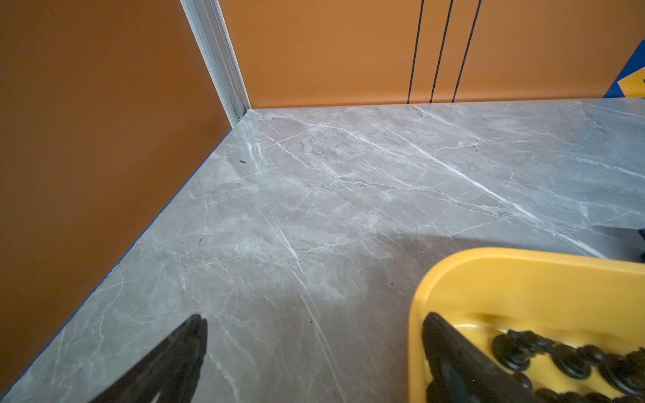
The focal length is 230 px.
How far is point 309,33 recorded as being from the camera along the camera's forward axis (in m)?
0.373

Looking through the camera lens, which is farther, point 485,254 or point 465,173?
point 465,173

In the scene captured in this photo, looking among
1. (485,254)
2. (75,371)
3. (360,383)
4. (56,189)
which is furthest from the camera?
(56,189)

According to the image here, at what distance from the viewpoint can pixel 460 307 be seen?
5.79 inches

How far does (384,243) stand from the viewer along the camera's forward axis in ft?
0.681

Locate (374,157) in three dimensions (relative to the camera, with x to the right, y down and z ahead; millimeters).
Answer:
(77, -49, 295)

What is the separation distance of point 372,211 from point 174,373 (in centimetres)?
19.6

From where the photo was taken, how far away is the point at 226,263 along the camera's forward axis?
0.712 feet

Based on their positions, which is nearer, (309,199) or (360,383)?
(360,383)

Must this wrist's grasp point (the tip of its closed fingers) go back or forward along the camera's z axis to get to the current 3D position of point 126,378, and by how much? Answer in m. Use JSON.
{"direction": "back", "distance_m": 0.031}

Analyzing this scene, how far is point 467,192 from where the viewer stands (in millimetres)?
233

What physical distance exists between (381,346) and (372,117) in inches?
11.99

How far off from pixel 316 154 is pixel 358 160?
2.35 inches

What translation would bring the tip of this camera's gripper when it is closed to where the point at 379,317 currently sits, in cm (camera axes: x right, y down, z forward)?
(4.8, 3.1, 7.1)

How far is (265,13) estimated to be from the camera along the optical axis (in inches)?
14.44

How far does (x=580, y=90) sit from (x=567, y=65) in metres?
0.049

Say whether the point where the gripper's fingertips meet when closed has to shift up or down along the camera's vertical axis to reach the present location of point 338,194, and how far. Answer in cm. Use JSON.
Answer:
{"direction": "up", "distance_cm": 5.4}

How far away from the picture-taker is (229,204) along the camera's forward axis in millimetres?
274

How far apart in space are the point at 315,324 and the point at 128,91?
32.4 centimetres

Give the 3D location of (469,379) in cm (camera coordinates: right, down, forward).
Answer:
(4.6, 5.1, 6.8)

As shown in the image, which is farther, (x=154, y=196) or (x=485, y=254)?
(x=154, y=196)

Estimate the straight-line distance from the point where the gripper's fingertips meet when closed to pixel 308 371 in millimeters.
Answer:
80

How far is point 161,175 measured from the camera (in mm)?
313

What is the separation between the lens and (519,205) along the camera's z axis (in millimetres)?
214

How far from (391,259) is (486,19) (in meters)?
0.354

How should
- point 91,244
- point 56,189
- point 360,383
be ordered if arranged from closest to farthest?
point 360,383 → point 56,189 → point 91,244

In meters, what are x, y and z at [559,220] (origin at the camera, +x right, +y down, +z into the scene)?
(0.214, 0.019, 0.197)
